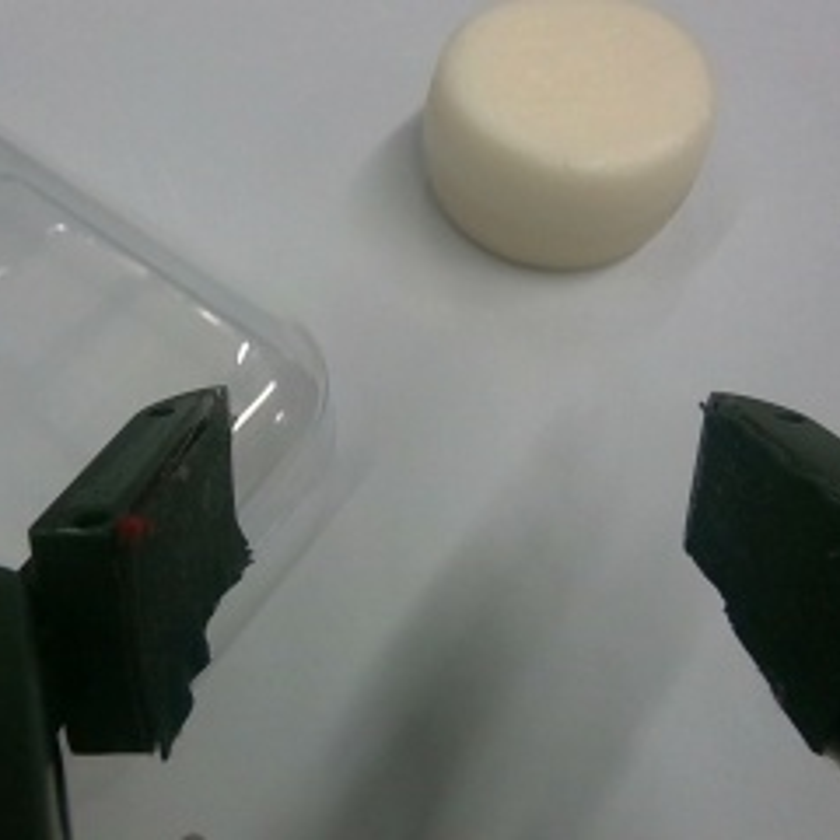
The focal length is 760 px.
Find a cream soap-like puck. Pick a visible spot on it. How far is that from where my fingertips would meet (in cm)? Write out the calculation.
Where the fingertips would meet: at (460, 470), depth ≈ 11.4 cm
Cream soap-like puck: at (568, 124), depth ≈ 16.3 cm
Ahead = object depth - fingertip depth = 16.3 - 11.4 = 4.9 cm
Right of the fingertips ≈ 2.8 cm
Down from the fingertips ≈ -7.1 cm
Straight-line distance = √(ahead² + right² + down²) = √(4.9² + 2.8² + (-7.1)²) = 9.1 cm
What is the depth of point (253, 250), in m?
0.19
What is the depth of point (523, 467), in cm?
16.5
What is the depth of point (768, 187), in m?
0.20
